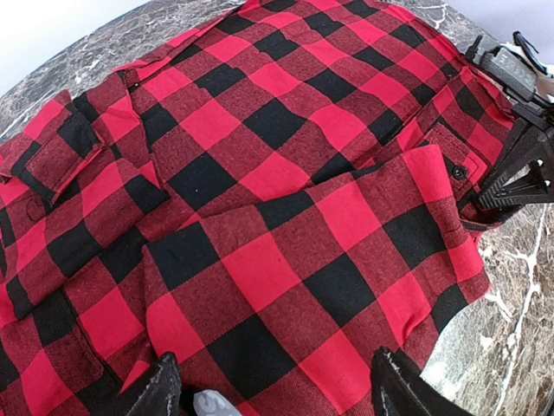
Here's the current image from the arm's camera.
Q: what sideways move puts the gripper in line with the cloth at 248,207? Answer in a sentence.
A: The off-center distance of the cloth at 248,207 from the gripper centerline is 0.6 in left.
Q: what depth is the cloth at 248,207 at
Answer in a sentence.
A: The camera sees the cloth at 248,207 at a depth of 7.4 in.
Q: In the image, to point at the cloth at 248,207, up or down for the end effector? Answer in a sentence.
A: In the wrist camera frame, the gripper points at the cloth at 248,207 by going up.
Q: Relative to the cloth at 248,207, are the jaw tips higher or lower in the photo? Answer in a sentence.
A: In the photo, the jaw tips appear lower than the cloth at 248,207.
